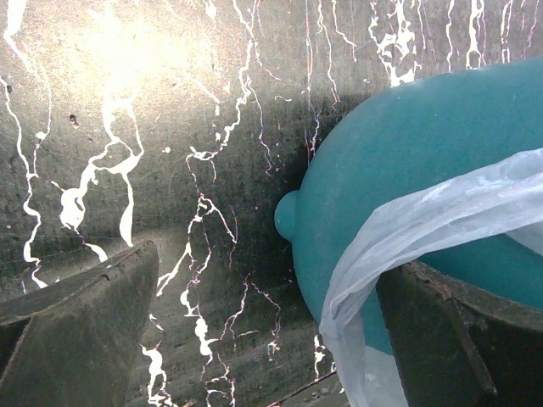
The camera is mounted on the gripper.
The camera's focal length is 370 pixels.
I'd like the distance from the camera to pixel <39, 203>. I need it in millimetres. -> 178 millimetres
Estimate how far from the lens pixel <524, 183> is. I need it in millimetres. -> 107 millimetres
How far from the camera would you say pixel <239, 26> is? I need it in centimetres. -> 21.6 centimetres
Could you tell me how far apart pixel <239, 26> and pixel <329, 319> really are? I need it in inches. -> 6.8 inches
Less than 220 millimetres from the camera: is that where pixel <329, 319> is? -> yes
